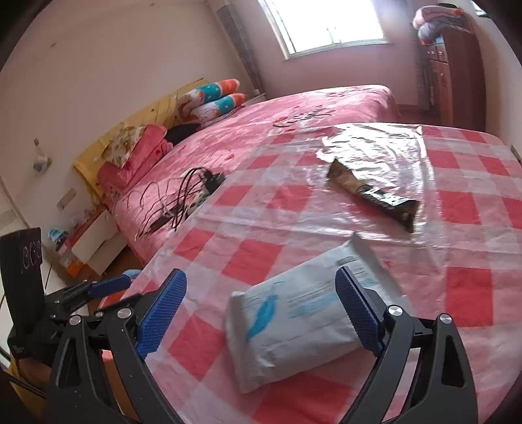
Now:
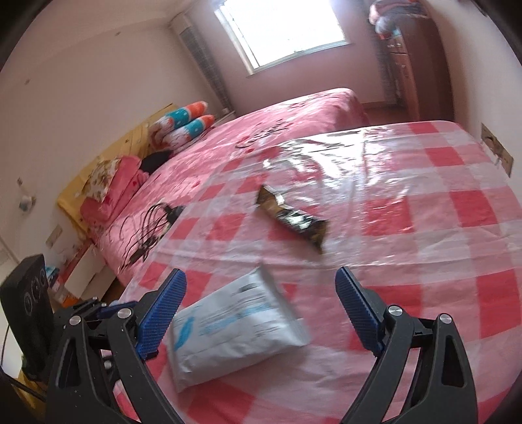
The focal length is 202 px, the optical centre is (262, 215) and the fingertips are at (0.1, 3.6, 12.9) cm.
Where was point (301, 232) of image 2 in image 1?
[391, 209]
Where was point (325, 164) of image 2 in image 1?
[392, 150]
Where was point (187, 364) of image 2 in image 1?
[270, 356]
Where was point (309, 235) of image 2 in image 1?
[399, 213]
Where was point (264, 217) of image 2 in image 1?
[339, 191]
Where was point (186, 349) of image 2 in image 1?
[268, 336]
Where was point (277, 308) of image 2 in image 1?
[378, 284]
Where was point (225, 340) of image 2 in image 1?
[328, 322]
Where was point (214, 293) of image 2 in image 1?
[301, 266]
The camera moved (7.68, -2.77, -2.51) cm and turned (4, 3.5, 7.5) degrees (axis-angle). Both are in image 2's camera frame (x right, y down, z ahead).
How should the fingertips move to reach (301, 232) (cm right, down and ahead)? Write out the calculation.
Same point in image 1: (391, 209)
Lens distortion: too large to triangulate
Depth ~ 21.3 cm
Right of the camera = (x - centre x) * depth / focal length = (301 - 262) * 21.3 / 202 = 4.1 cm
Down from the camera = (y - centre y) * depth / focal length = (232 - 215) * 21.3 / 202 = 1.8 cm
Offset = (right, down, depth) - fingertips = (4.1, 1.8, 21.3) - (0.1, 3.6, 12.9) = (4.0, -1.8, 8.4) cm
Between the fingers? no
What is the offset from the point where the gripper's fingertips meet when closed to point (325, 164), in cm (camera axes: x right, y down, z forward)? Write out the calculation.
Same point in image 1: (392, 150)
Lens distortion: too large to triangulate
Depth ~ 31.1 cm
Right of the camera ~ 10.1 cm
Down from the camera ~ -8.3 cm
Offset = (right, down, depth) - fingertips = (10.1, -8.3, 31.1) - (0.1, 3.6, 12.9) = (10.0, -11.9, 18.2) cm
Between the fingers? no
